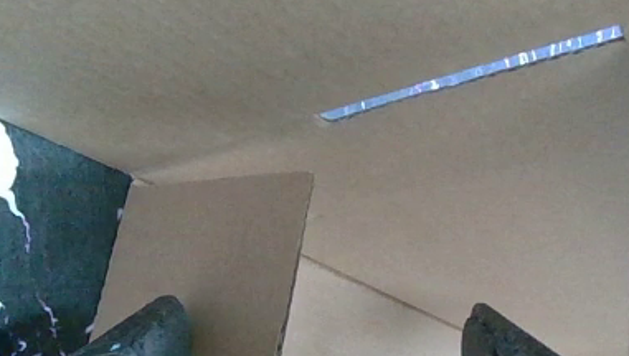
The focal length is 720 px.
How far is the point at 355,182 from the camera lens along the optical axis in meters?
0.170

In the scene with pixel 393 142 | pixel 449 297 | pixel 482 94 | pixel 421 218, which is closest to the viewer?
pixel 482 94

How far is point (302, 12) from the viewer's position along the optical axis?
4.43 inches

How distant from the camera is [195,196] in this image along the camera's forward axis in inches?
6.62

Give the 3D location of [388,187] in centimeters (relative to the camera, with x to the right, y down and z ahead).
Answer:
(1.8, 0.2, 17.1)

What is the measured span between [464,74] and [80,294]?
10.1 centimetres

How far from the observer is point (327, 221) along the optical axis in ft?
0.650

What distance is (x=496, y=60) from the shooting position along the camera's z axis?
121mm

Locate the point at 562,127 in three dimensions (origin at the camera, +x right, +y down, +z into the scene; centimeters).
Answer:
(4.8, -1.0, 13.9)

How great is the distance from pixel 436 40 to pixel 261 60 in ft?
0.100

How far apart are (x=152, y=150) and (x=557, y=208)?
98mm

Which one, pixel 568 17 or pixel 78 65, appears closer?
pixel 568 17

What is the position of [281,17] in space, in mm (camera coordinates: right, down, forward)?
(-5, -25, 114)

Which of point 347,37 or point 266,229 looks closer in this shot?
point 347,37

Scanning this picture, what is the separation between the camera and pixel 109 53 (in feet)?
0.420

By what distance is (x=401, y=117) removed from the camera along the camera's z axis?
14.0 centimetres

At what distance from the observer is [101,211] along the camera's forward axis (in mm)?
174

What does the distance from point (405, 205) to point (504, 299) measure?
0.296 feet

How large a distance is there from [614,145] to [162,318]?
0.095 m

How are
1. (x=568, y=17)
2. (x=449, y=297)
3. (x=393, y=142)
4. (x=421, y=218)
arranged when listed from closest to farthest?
(x=568, y=17) < (x=393, y=142) < (x=421, y=218) < (x=449, y=297)

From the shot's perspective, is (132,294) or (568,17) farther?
(132,294)

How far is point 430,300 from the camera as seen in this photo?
25.9cm

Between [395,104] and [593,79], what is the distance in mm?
35
